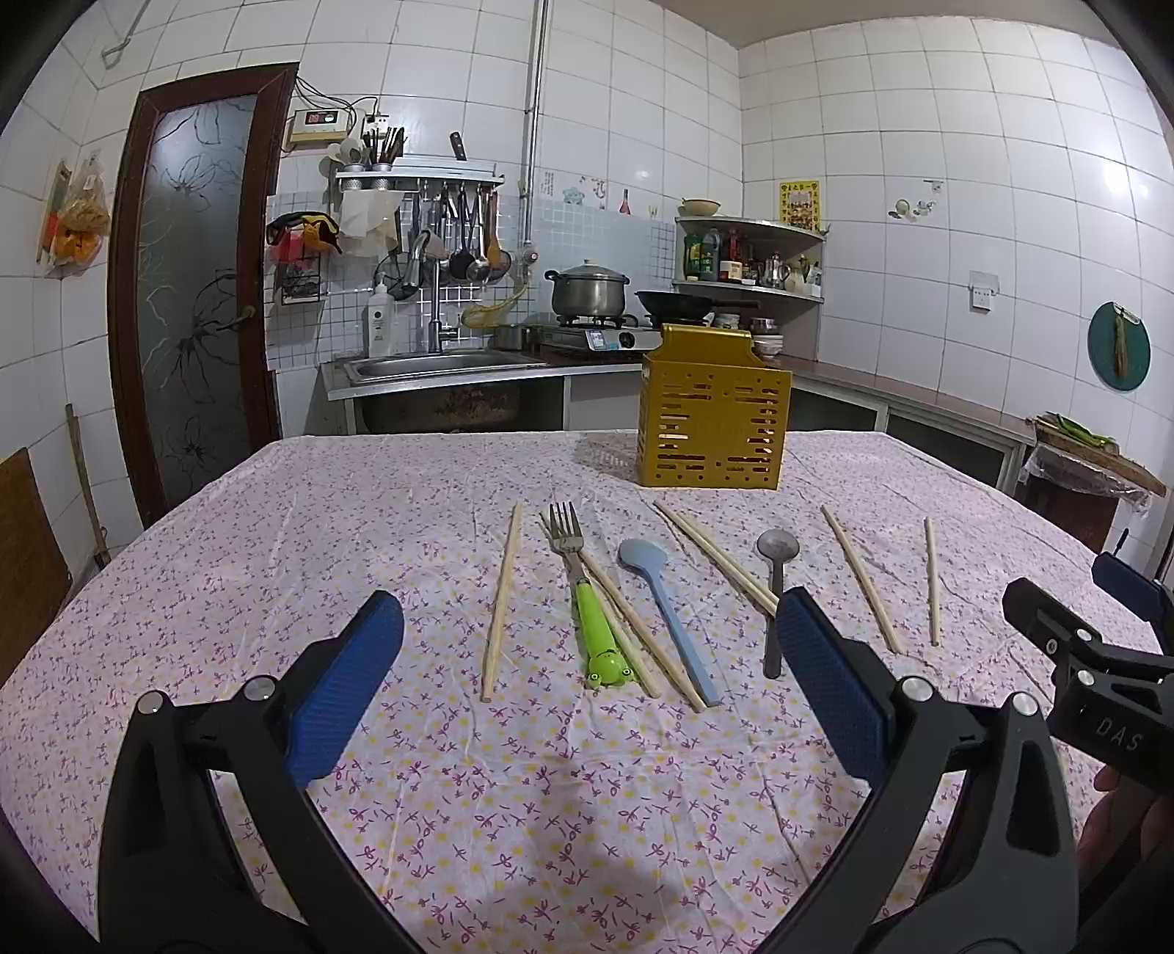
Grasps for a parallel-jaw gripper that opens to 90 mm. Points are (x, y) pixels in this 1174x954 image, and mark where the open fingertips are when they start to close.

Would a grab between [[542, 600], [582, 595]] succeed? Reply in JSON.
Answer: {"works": false, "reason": "finger_hits_object"}

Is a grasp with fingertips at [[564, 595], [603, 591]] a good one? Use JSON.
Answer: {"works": true}

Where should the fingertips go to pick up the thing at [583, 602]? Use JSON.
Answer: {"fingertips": [[544, 630], [644, 629]]}

